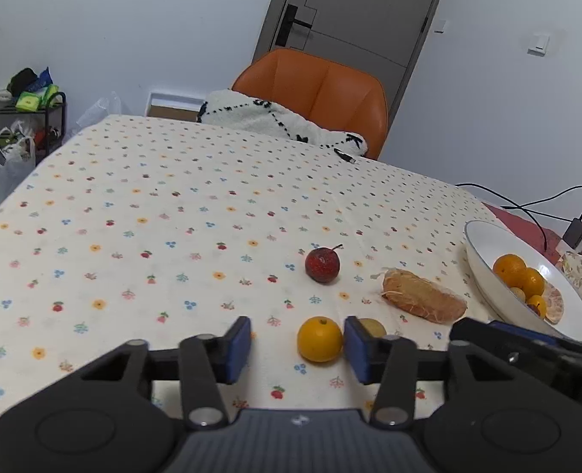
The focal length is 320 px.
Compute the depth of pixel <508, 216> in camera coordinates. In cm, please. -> 60.6
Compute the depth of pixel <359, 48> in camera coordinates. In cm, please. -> 150.2
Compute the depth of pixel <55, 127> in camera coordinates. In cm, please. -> 132.2
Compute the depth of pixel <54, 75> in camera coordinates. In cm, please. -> 121.3
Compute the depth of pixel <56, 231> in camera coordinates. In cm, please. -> 18.7
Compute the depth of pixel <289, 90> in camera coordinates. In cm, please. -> 90.9
